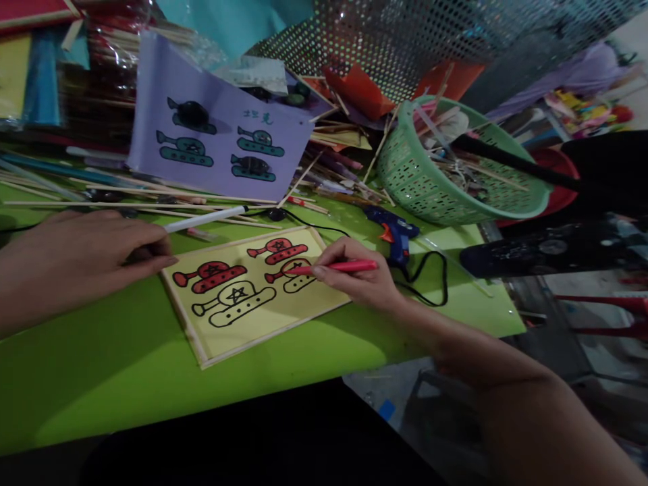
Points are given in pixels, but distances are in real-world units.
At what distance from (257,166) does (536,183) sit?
1.625 feet

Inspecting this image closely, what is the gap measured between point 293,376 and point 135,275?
20.6 centimetres

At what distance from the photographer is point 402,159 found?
33.5cm

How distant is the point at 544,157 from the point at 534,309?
0.970 metres

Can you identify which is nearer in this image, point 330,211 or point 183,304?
point 183,304

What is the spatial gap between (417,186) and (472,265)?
0.698ft

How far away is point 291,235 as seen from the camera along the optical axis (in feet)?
0.927

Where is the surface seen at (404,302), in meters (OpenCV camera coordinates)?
(0.086, 0.086, 0.245)

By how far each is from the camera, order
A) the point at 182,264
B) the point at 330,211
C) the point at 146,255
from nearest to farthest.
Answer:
the point at 146,255
the point at 182,264
the point at 330,211

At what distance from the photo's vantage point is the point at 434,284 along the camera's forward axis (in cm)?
36.6

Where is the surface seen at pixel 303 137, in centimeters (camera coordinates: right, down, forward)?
(-2.7, -17.7, 26.7)

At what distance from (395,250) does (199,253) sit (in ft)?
0.888

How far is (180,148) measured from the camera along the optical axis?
21.7 centimetres

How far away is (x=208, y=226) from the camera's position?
0.236 m

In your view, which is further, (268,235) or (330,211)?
(330,211)

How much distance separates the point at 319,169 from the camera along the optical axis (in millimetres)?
350

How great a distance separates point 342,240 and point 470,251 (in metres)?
0.308

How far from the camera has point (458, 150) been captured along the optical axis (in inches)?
18.15

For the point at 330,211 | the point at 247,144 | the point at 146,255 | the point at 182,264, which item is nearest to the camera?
the point at 146,255

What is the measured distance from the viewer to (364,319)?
0.922 ft

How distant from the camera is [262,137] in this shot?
251 millimetres

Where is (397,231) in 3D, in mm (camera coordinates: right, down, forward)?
(111, -24, 346)

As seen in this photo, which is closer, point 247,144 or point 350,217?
point 247,144
